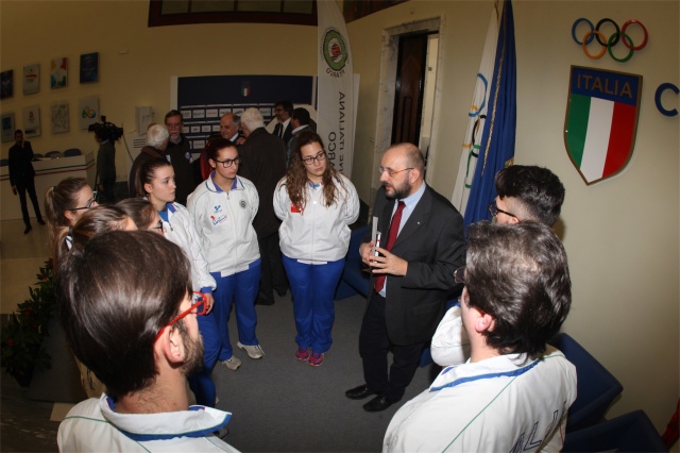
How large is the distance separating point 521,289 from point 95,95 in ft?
29.1

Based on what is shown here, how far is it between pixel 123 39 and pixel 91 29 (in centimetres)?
56

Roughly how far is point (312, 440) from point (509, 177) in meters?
1.90

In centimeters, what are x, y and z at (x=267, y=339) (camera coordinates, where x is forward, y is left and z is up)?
(362, 61, -94)

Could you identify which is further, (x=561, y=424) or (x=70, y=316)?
(x=561, y=424)

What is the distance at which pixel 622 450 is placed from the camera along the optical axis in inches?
81.1

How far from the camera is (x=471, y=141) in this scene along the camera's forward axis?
368cm

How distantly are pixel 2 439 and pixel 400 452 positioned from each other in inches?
108

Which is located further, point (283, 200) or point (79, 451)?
point (283, 200)

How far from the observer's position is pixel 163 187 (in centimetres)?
241

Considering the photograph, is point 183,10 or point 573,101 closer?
point 573,101

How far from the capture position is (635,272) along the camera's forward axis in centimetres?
254

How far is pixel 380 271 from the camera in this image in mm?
2285

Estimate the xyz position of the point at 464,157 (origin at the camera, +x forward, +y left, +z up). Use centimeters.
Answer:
(373, -107, 59)

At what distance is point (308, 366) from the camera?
3295 millimetres

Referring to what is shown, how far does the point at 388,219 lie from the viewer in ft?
8.57

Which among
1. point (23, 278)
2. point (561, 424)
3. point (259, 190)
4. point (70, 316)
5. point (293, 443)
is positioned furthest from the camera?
point (23, 278)

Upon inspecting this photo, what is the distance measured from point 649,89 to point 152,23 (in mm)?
7903

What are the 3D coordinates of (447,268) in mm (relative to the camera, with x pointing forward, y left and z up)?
(2314, -574, -223)

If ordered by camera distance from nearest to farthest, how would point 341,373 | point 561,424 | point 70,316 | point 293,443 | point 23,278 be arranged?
point 70,316
point 561,424
point 293,443
point 341,373
point 23,278

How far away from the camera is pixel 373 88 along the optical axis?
642 centimetres

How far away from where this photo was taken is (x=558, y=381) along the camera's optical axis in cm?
122

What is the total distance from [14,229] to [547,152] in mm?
7317
